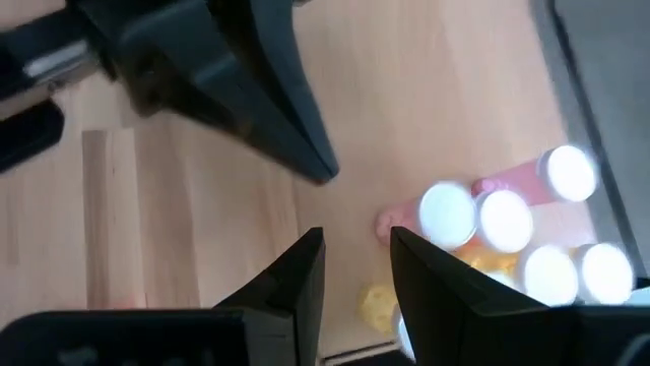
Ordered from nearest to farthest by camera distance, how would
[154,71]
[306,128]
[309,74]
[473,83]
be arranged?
[154,71]
[306,128]
[309,74]
[473,83]

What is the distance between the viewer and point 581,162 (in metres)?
0.151

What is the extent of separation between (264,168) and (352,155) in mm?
156

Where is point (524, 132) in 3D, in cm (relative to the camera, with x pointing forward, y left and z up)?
(22.2, -13.1, 3.4)

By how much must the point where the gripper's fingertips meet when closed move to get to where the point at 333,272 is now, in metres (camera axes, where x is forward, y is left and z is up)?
(0.068, 0.009, -0.030)

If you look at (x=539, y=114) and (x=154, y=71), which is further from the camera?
(x=539, y=114)

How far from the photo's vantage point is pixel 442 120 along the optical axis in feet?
0.693

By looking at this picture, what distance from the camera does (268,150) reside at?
0.437 ft

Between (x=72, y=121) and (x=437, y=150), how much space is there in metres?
0.320

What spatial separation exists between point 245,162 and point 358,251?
0.601ft

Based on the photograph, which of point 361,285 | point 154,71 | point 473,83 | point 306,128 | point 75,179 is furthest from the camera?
point 75,179

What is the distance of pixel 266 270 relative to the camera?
0.240 feet

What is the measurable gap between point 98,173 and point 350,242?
0.252 metres

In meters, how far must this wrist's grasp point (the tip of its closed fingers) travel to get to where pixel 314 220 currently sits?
0.075

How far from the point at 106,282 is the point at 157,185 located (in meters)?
0.092

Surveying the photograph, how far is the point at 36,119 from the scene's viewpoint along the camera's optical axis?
10.9 cm

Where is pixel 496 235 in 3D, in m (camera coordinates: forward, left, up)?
(0.134, -0.067, -0.021)

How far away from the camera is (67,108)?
0.301m

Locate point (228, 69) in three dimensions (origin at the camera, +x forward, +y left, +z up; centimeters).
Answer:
(10.6, 3.3, 3.7)

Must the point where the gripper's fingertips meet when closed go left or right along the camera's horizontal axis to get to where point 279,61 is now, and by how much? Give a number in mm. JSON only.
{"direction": "left", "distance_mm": 29}

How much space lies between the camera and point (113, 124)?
306 millimetres

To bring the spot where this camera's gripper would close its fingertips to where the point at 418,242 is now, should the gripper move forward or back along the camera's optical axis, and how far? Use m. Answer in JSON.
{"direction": "back", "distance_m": 0.018}

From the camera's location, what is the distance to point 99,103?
30.7cm

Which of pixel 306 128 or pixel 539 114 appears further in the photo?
pixel 539 114

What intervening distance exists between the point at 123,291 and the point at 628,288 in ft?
1.120

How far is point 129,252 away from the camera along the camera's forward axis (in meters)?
0.287

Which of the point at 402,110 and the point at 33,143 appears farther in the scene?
the point at 402,110
